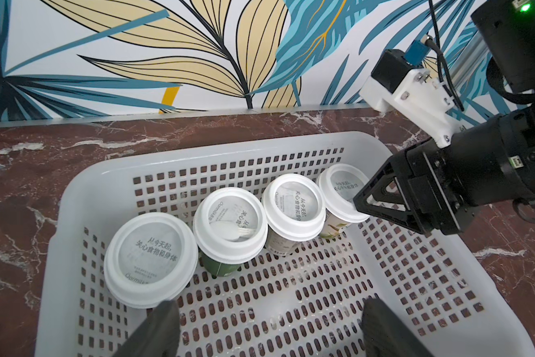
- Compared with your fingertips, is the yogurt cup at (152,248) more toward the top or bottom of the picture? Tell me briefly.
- The yogurt cup at (152,248) is closer to the top edge than the fingertips.
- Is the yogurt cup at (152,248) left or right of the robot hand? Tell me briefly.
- Looks like left.
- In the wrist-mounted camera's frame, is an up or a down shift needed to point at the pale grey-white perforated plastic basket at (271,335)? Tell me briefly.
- The answer is down.
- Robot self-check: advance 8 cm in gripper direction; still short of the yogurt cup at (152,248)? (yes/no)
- yes
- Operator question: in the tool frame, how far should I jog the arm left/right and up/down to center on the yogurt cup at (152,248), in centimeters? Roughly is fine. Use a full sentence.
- It's 10 cm left and 8 cm down in the gripper's frame.
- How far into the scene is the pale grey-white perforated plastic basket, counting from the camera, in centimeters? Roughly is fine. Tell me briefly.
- Roughly 28 cm.
